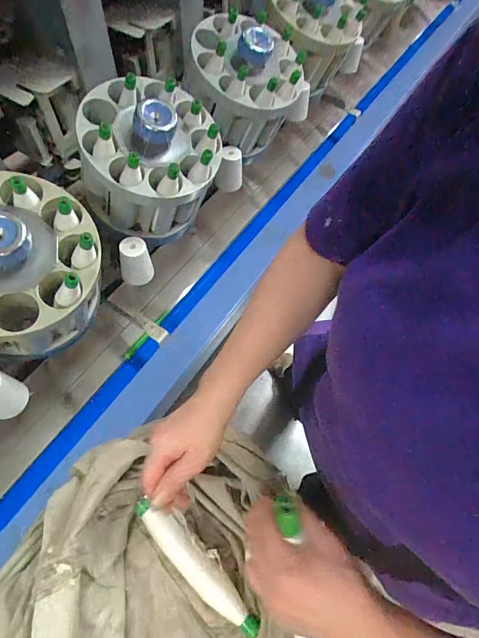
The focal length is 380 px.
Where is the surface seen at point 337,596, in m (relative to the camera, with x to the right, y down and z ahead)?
(0.076, 0.217, 0.304)

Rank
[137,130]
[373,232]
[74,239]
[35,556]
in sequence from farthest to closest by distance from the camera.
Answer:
[137,130] > [74,239] > [35,556] > [373,232]

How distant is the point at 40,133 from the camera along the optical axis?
792 mm

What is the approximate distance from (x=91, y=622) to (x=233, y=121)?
86.7 cm

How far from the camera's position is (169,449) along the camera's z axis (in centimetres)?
37.5

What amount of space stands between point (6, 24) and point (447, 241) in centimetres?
75.3

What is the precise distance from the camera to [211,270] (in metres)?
1.354

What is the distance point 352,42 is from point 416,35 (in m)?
1.034

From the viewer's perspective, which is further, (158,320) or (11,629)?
(158,320)

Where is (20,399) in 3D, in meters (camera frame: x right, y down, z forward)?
(-0.341, 0.126, 0.592)

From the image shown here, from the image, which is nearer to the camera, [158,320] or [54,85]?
[54,85]

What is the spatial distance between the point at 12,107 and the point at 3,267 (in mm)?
419

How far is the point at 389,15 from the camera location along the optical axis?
99.7 cm

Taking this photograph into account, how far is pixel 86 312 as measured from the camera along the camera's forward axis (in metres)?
0.692

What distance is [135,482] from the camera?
19.81 inches

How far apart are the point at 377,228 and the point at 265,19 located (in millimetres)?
715

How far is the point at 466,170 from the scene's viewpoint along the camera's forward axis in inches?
12.87

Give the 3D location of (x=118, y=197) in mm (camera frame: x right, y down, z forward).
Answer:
(-214, -213, 669)

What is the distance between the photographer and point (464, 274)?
37.9 centimetres

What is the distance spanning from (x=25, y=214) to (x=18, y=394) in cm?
27.4

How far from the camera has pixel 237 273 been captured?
121.0cm

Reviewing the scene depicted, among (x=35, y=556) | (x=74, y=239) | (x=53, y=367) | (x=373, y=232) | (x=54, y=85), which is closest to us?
(x=373, y=232)

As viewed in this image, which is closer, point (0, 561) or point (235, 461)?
point (235, 461)
